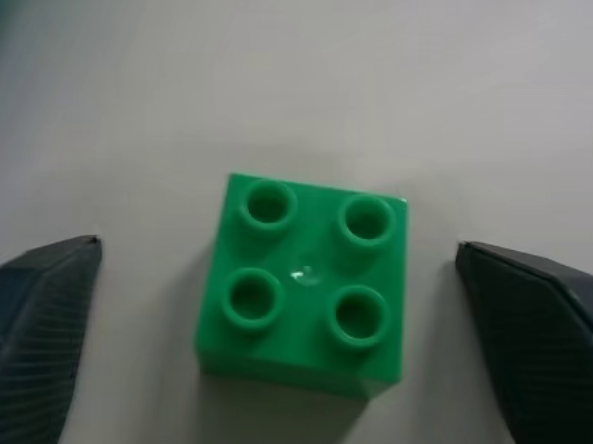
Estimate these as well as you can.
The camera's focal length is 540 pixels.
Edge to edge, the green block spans 1.2 inches.
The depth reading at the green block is 3.4 inches.
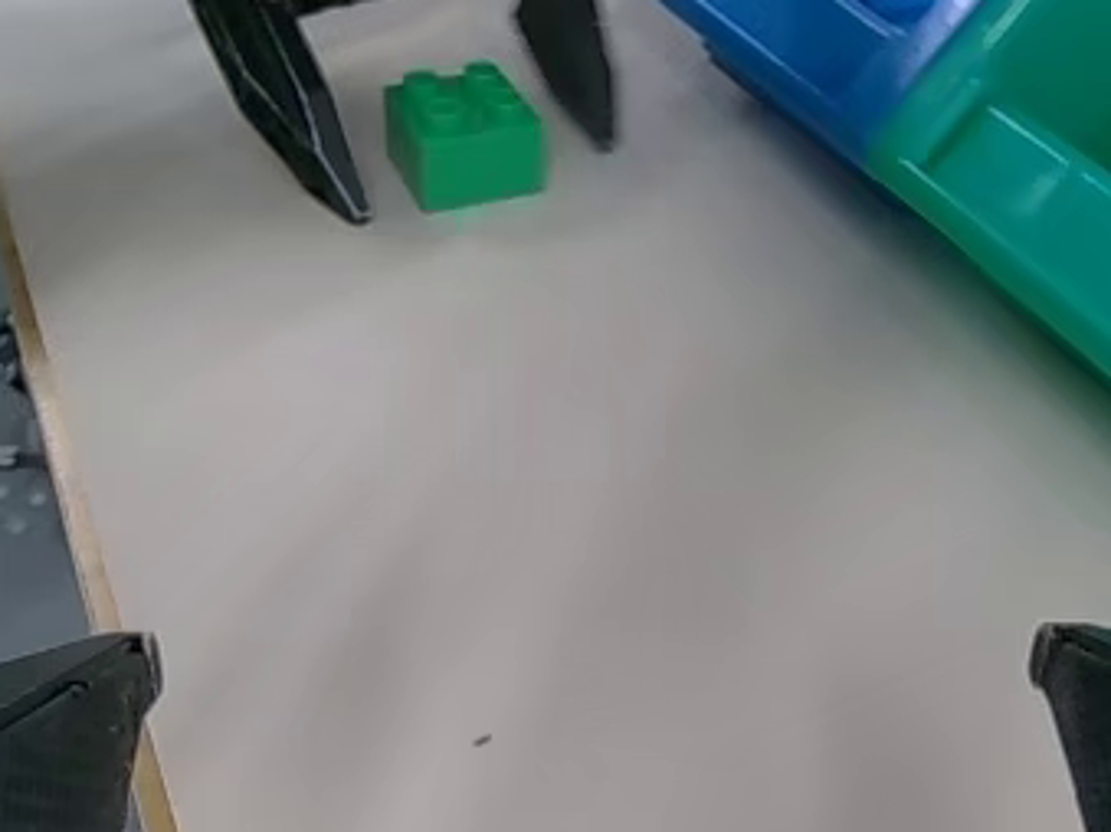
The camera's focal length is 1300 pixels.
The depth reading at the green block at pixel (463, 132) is 11.9 inches.
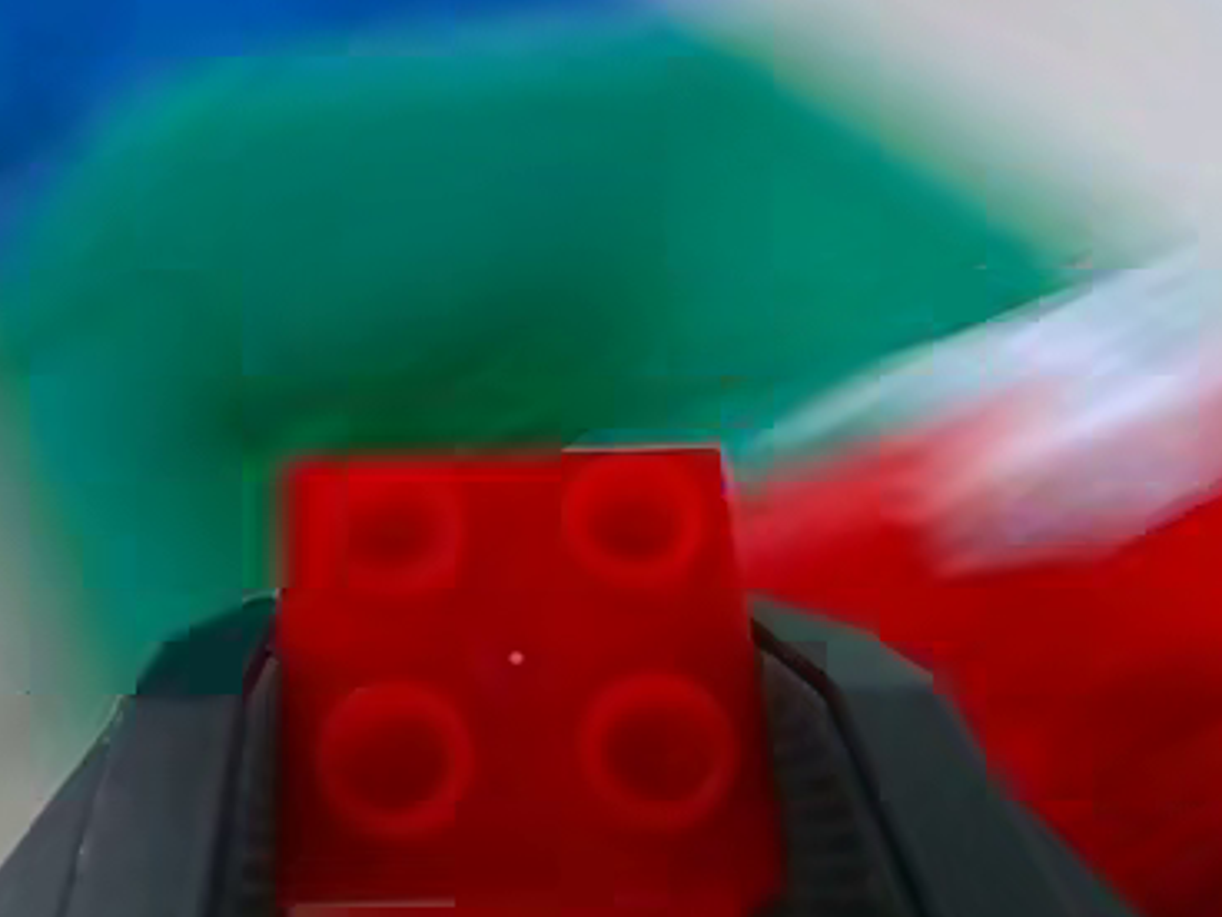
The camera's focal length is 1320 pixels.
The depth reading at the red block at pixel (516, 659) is 3.3 inches.
